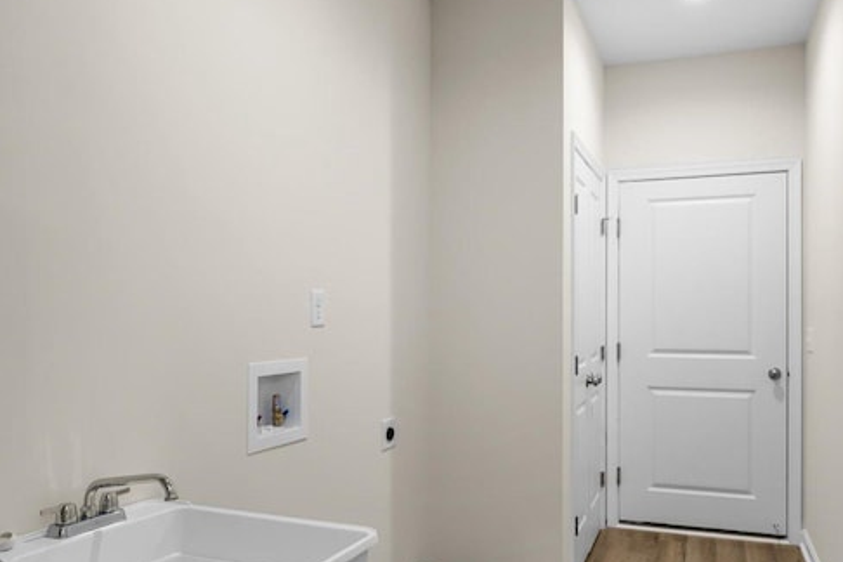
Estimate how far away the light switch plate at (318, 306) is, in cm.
228.1
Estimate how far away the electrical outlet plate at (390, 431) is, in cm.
275.0
